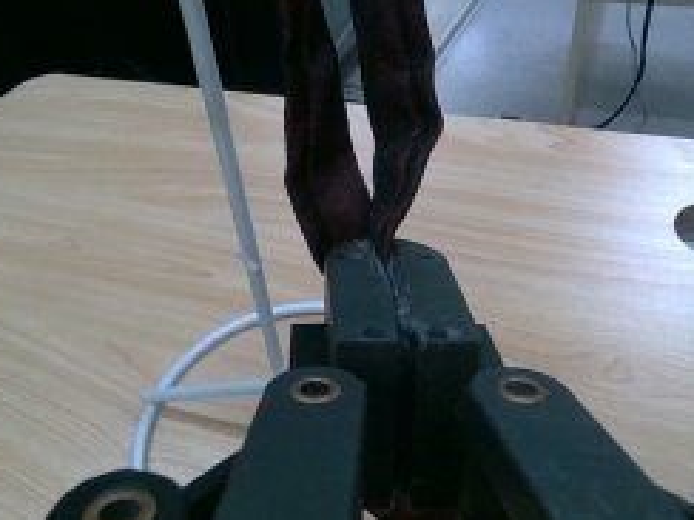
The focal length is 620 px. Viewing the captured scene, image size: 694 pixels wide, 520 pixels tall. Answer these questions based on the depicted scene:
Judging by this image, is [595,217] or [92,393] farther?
[595,217]

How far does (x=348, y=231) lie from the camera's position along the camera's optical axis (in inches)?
4.56

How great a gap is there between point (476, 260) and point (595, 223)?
70 mm

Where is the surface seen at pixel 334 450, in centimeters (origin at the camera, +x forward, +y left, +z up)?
(6.2, 0.1, -1.9)

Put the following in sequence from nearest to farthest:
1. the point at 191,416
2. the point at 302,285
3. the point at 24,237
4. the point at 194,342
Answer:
the point at 191,416 → the point at 194,342 → the point at 302,285 → the point at 24,237

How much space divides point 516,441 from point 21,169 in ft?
1.480

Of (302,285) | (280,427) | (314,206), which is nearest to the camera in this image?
(280,427)

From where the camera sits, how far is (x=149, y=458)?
249mm

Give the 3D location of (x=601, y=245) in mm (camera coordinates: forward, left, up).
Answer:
(318, -130, 7)

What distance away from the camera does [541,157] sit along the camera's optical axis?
0.380m

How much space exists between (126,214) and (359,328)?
0.329 m

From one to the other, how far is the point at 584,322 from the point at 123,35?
1188 millimetres

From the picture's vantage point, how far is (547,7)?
2220 millimetres

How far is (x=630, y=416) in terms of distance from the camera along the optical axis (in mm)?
245

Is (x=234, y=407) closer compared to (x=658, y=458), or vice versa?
(x=658, y=458)

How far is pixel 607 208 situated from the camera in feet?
1.114

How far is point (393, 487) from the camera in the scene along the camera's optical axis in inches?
3.39

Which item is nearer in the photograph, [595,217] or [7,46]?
[595,217]

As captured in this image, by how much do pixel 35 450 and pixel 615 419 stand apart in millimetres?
239

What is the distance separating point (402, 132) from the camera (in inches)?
4.26

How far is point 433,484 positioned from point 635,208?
11.74 inches

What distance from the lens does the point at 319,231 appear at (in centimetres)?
11.9

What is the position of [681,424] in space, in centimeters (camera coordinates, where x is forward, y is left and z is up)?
(24.0, -12.9, -6.4)
